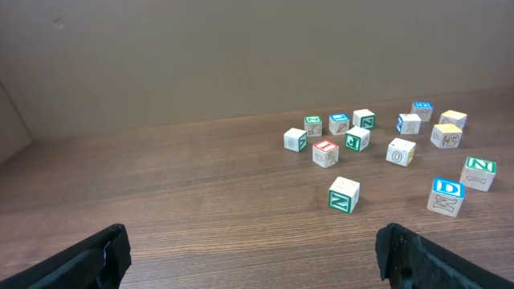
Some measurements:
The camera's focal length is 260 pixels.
For the fingers to line up with the green-lettered cube at [344, 193], the hand should shift 105 millimeters right.
The fingertips would come level with the green-lettered cube at [344, 193] after a forward move of 190 millimeters.
